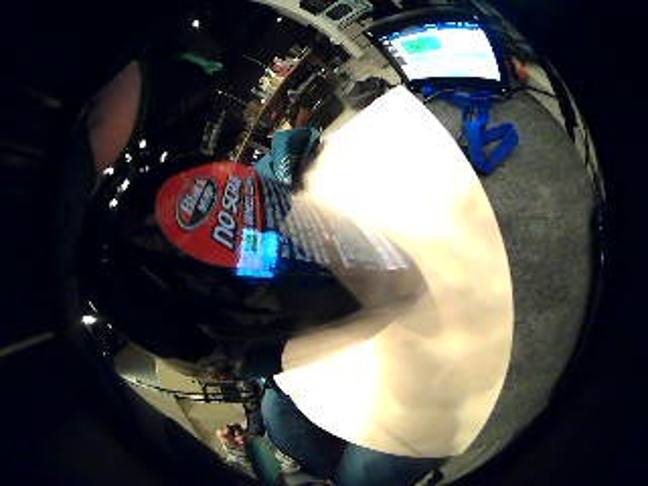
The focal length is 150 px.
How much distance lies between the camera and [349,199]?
6.60 inches

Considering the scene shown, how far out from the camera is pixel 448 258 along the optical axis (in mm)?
83

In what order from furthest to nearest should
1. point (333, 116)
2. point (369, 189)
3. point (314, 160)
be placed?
1. point (333, 116)
2. point (314, 160)
3. point (369, 189)

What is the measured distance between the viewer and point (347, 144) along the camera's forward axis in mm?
196

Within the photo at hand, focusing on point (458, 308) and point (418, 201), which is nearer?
point (458, 308)

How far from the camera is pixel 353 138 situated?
7.44 inches

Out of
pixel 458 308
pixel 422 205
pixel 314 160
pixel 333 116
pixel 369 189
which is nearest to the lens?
pixel 458 308

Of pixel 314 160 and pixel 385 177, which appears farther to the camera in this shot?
pixel 314 160

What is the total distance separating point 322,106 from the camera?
50.47 inches

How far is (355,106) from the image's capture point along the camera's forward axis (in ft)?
3.625

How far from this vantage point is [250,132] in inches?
75.15

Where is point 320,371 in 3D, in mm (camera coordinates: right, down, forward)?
(-9, 155, 134)

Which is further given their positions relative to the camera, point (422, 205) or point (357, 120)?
point (357, 120)

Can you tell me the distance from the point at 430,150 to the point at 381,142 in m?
0.061

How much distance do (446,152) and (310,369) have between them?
0.853 ft

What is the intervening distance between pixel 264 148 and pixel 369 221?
261.7cm

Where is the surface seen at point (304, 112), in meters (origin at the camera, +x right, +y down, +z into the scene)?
(-0.254, -1.296, 1.336)

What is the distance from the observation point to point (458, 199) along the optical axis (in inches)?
3.27

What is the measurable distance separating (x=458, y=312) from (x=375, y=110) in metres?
0.235

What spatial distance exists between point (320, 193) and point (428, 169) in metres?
0.141

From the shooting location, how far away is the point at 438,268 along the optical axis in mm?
87

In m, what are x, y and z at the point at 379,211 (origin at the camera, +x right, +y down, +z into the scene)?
(0.047, -0.021, 0.135)

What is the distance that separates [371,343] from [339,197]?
15.6cm
